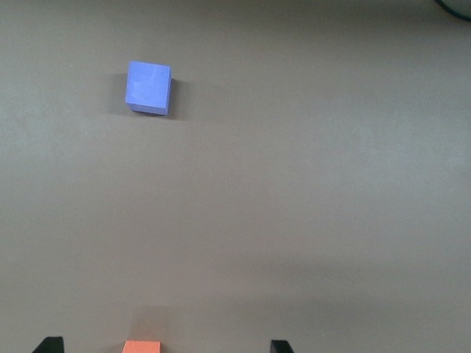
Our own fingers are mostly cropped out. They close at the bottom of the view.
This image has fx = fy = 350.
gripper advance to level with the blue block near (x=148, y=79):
0.369 m
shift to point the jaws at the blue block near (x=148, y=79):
left by 0.051 m; up by 0.220 m
